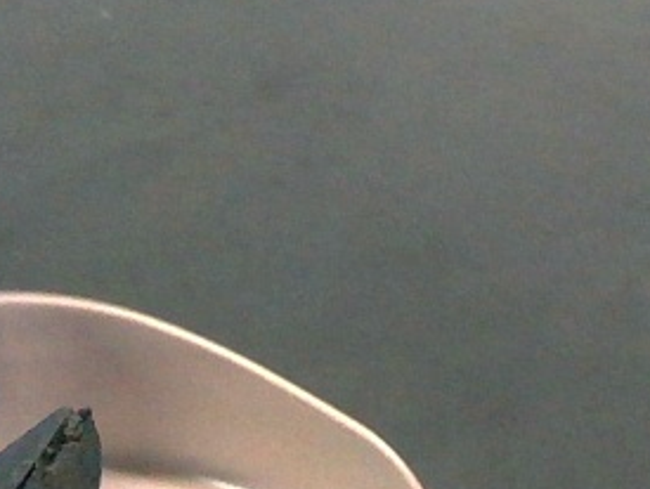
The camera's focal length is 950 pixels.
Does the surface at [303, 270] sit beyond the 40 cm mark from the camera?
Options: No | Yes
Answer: Yes
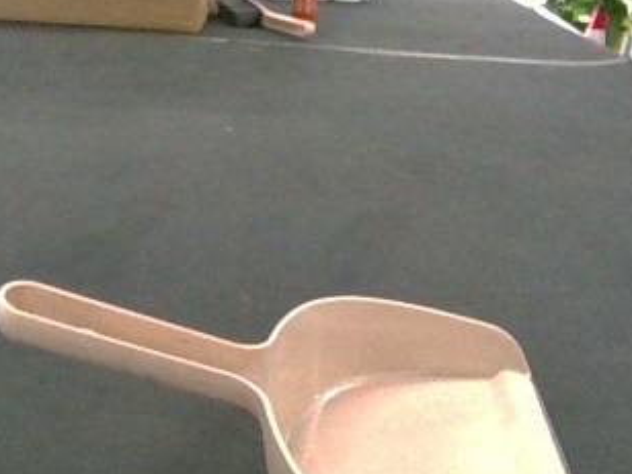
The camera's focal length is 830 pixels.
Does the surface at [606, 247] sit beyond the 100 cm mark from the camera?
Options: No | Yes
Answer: No
